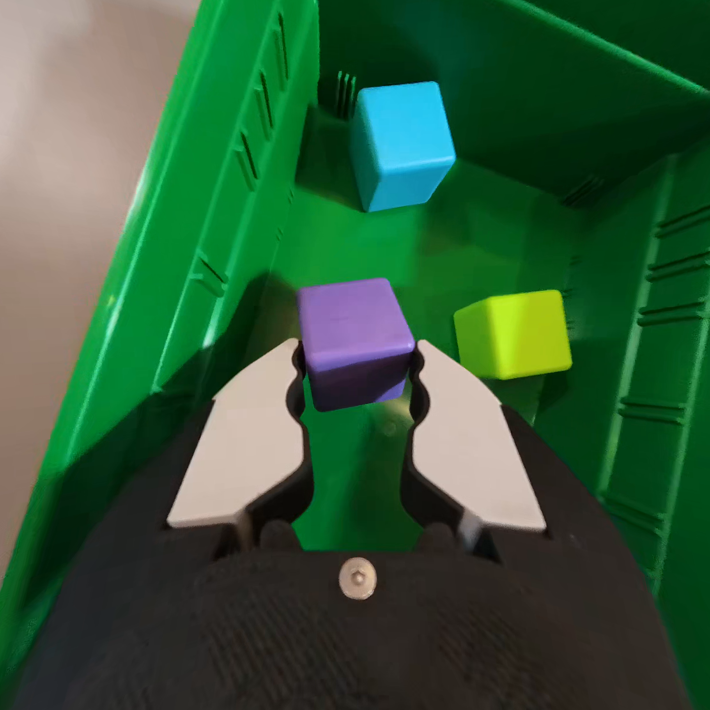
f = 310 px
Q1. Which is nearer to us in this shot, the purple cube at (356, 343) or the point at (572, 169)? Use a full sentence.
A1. In this photo, of the purple cube at (356, 343) and the point at (572, 169), the one closer to the camera is the purple cube at (356, 343).

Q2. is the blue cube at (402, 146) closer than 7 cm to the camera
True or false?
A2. false

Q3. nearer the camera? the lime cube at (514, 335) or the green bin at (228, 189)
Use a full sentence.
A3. In the comparison between the lime cube at (514, 335) and the green bin at (228, 189), the closer to the camera is the green bin.

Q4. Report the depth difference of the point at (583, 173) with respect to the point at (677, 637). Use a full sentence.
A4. The depth of the point at (583, 173) exceeds that of the point at (677, 637) by 7.1 cm.

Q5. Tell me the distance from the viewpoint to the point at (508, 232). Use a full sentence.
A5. The point at (508, 232) lies at roughly 20.4 cm from the camera.

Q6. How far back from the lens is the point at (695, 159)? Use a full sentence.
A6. The camera is separated from the point at (695, 159) by 15.2 cm.

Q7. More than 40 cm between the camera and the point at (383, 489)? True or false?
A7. false

